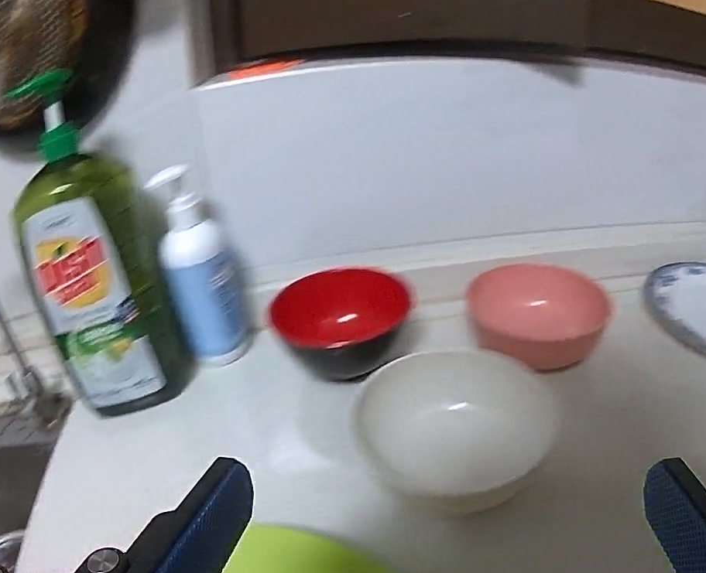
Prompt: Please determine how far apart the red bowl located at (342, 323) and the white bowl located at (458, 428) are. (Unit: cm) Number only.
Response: 14.5

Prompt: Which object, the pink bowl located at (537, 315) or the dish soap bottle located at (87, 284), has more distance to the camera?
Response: pink bowl

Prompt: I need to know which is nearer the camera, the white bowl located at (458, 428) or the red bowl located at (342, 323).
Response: white bowl

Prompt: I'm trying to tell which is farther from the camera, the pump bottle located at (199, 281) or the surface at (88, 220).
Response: pump bottle located at (199, 281)

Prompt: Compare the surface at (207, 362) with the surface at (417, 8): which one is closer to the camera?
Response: surface at (417, 8)

